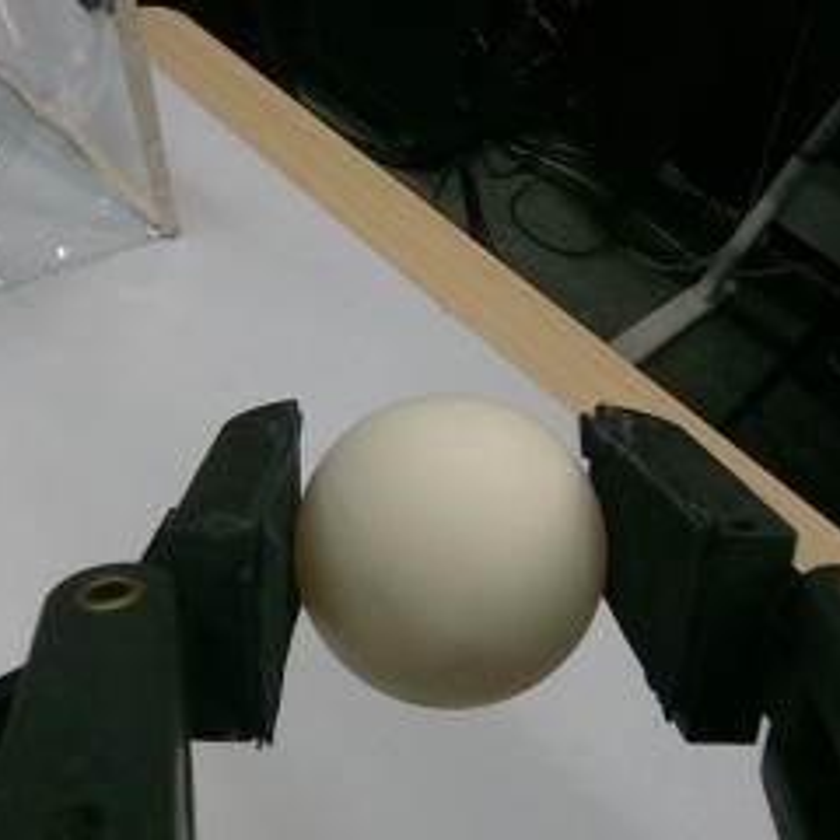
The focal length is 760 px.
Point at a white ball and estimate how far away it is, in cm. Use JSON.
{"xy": [449, 516], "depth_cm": 8.2}
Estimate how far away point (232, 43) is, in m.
1.515
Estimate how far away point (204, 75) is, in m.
0.571
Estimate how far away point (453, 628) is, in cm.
8.1
